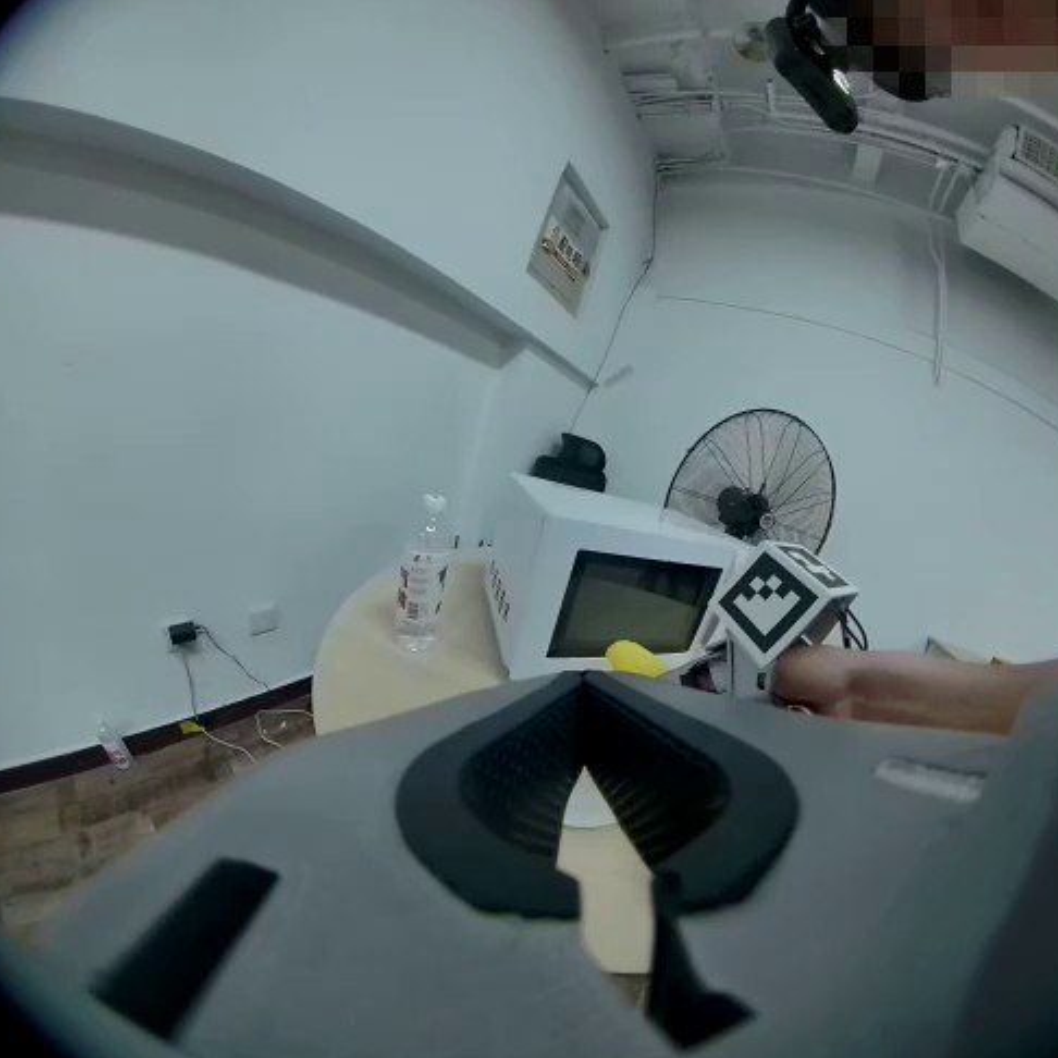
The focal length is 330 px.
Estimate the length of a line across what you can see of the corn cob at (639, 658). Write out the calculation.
True span ≈ 6.2 cm
Opposite edges: (605, 653), (665, 663)
Span in the image = √((665 − 605)² + (663 − 653)²) = 61 px
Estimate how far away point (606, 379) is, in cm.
184.1
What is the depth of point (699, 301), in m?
1.611
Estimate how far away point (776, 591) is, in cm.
19.7
